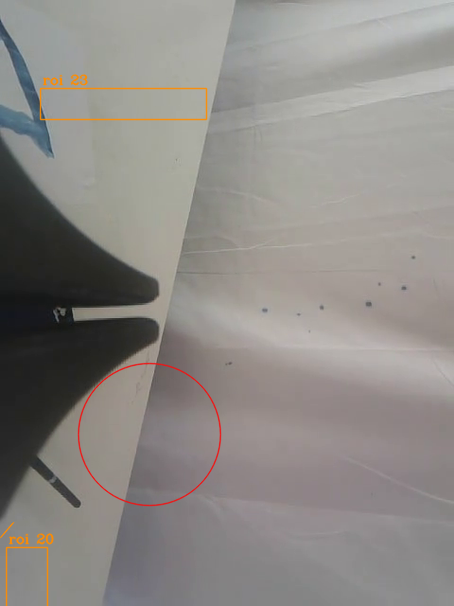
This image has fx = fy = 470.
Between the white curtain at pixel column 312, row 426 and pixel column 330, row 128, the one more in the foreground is the white curtain at pixel column 312, row 426.
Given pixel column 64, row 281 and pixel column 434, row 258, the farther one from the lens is pixel column 434, row 258.
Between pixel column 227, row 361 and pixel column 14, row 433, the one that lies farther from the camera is pixel column 227, row 361.
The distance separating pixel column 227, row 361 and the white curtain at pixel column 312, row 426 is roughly 18.9 cm.
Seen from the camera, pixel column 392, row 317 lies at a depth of 78.1 cm.
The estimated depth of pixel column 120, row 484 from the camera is 71.3 cm.
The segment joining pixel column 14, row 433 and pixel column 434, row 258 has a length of 83.2 cm.
